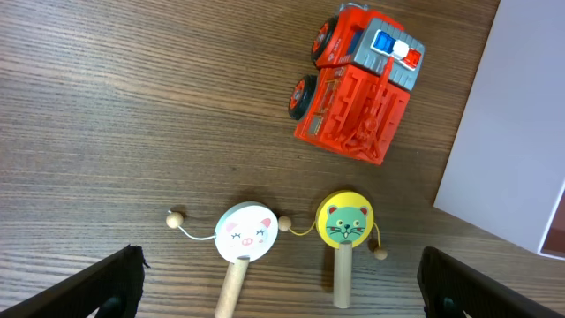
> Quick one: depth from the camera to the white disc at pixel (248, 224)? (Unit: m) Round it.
About 0.21 m from the camera.
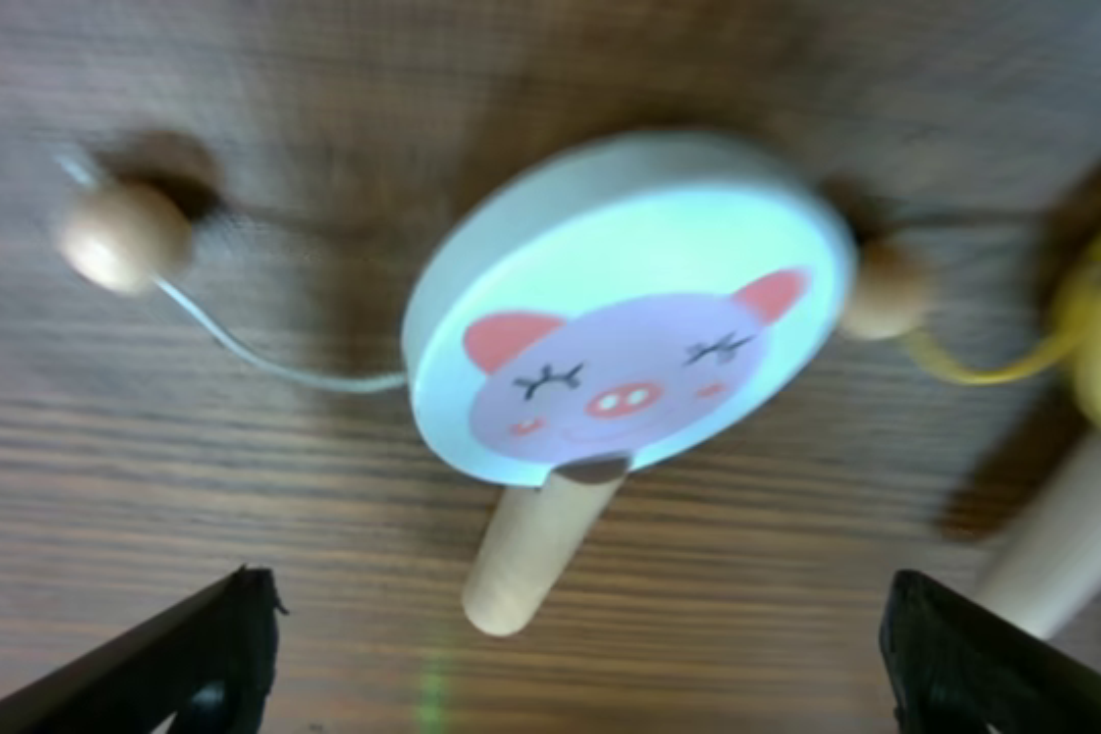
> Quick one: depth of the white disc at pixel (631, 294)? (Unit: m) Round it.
About 0.06 m from the camera.
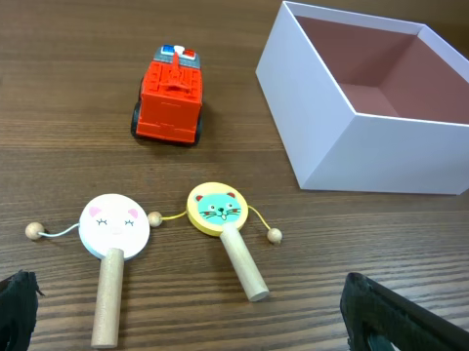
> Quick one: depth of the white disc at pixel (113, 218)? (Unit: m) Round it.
About 0.22 m from the camera.
